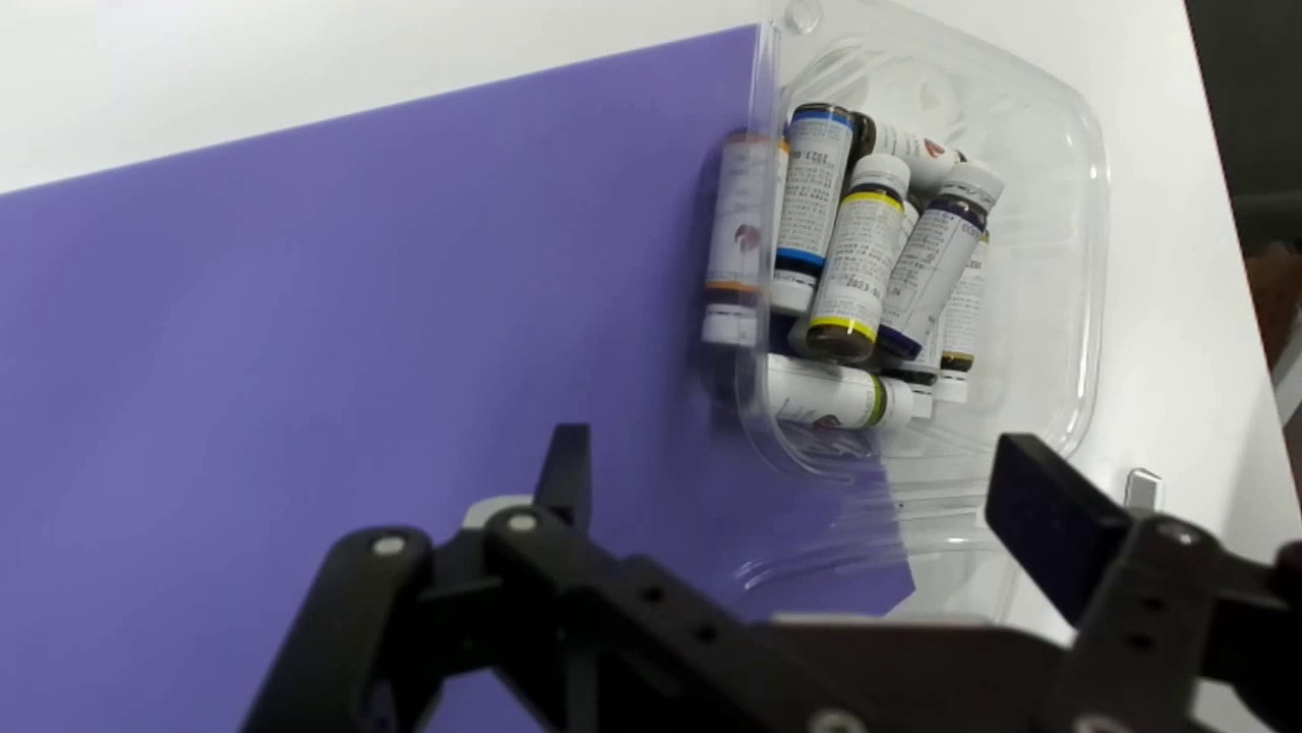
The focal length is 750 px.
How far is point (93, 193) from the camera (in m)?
0.189
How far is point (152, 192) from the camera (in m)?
0.195
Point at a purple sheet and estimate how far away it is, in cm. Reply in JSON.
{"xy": [322, 303], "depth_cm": 21.6}
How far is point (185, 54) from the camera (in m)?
0.198
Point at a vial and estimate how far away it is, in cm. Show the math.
Pixel: (866, 245)
Edges: (833, 359), (890, 156)
Apparent size = √((890 − 833)² + (359 − 156)²) = 211 px
Physical size ≈ 8.1 cm
Distance from the camera = focal length × physical size ÷ apparent size = 750 × 8.1 ÷ 211 = 28.8 cm
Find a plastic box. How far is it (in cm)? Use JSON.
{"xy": [856, 54], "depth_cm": 31.2}
